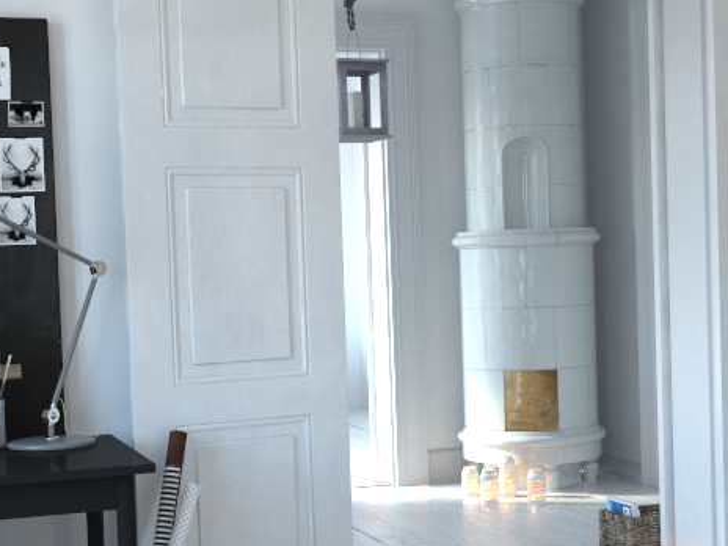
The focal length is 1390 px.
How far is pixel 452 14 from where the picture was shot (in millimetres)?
7593

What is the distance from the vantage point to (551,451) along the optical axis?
7067mm

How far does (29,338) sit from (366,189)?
159 inches

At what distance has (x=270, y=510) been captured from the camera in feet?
13.1

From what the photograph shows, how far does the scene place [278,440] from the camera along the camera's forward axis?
399cm

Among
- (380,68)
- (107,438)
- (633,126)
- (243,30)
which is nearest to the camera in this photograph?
(107,438)

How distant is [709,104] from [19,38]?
7.16 feet

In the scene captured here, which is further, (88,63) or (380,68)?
(380,68)

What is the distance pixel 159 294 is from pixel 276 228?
404 millimetres

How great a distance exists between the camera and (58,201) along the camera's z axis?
390 cm

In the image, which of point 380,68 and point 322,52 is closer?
point 322,52

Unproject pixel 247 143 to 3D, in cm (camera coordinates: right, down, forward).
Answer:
(-33, -37, 396)

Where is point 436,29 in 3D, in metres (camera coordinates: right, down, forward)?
(0.39, -1.31, 7.56)

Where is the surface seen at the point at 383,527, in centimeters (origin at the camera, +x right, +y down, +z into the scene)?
(9, 115, 626)

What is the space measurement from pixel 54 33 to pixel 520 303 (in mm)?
3683

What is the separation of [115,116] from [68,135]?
5.7 inches

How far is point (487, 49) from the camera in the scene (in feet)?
23.6

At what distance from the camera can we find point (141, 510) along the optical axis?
3794 millimetres

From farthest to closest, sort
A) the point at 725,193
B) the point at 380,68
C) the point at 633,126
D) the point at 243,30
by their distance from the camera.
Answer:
1. the point at 633,126
2. the point at 380,68
3. the point at 725,193
4. the point at 243,30

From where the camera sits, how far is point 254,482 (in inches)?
156

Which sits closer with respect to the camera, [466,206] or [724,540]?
[724,540]

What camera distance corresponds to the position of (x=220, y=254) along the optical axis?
3915 millimetres

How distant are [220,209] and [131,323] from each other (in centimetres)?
41
